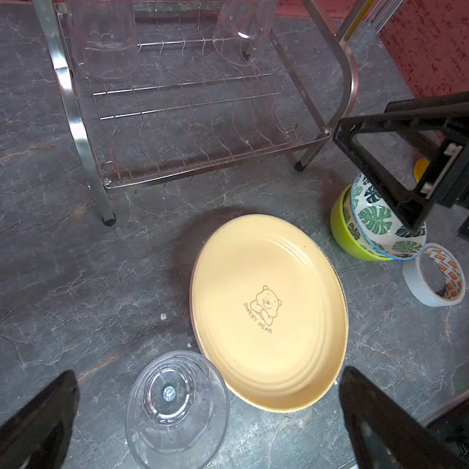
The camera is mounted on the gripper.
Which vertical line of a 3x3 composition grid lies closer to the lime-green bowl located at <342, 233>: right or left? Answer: Right
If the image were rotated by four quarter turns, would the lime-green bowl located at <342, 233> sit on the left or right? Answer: Right
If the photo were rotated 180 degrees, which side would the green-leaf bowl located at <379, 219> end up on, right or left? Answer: Left
